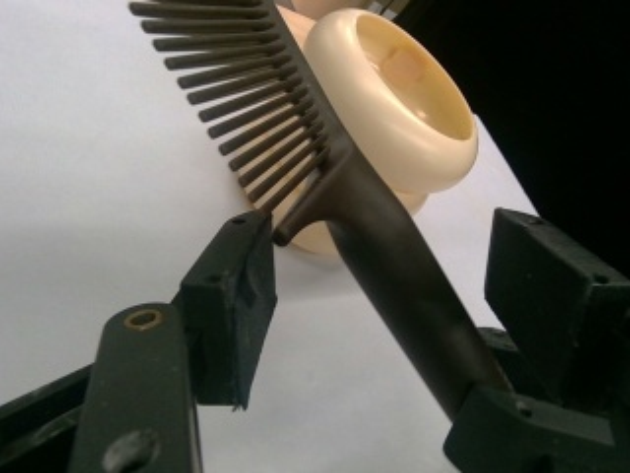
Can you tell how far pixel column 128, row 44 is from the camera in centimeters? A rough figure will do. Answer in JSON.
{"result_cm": 25}
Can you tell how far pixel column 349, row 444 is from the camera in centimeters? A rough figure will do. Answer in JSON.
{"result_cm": 20}
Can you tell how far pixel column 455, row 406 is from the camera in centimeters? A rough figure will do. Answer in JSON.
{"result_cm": 10}
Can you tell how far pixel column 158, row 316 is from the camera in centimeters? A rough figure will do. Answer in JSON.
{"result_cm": 7}
